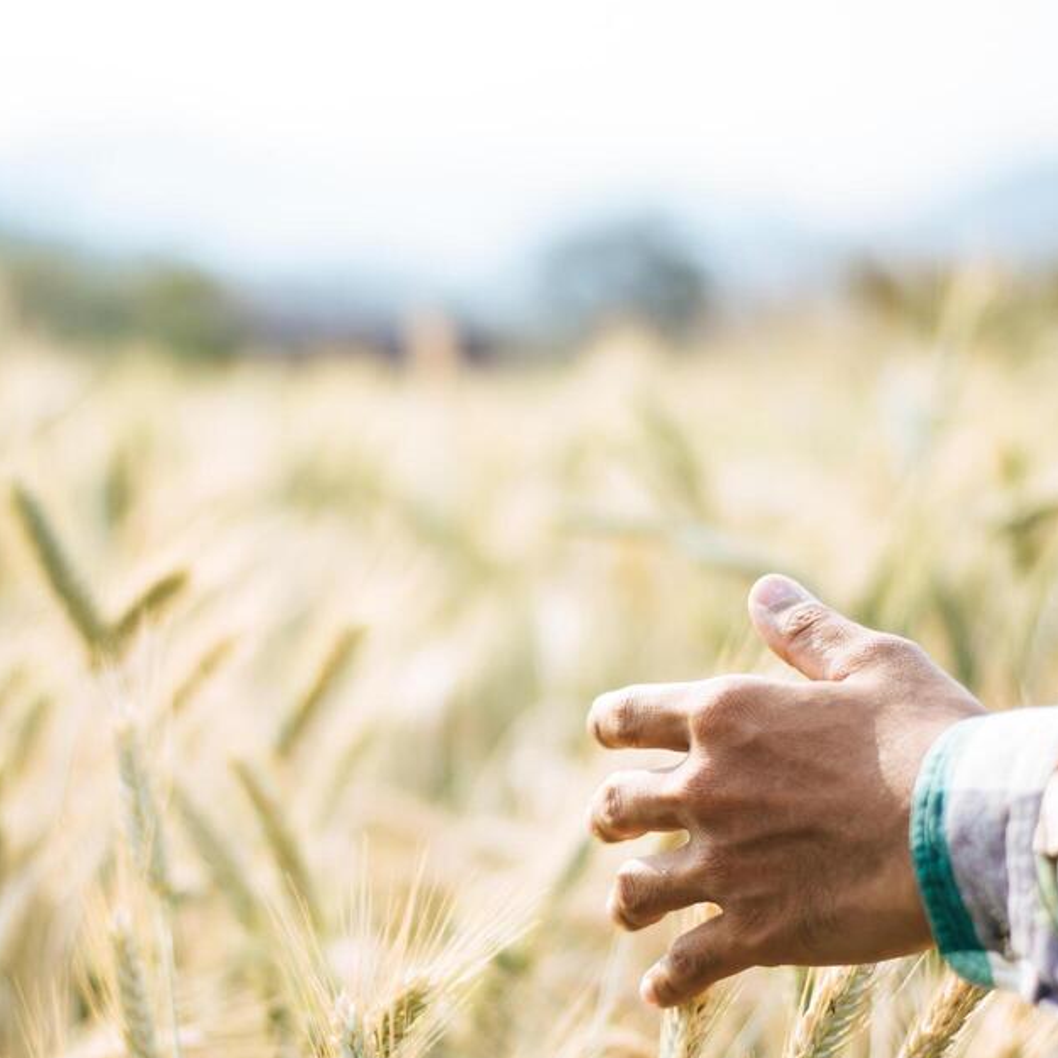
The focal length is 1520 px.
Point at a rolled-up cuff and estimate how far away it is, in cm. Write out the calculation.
Location: (989, 837)
Opposite edges: (972, 980), (1008, 710)
Apparent size = sqrt((1008 - 972)^2 + (980 - 710)^2) = 272 px
Actual size ≈ 9.0 cm
Depth = focal length * actual size / apparent size = 1520 * 9.0 / 272 = 50.3 cm
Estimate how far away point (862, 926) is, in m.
0.516
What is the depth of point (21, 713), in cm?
74.2
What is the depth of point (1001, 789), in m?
0.498
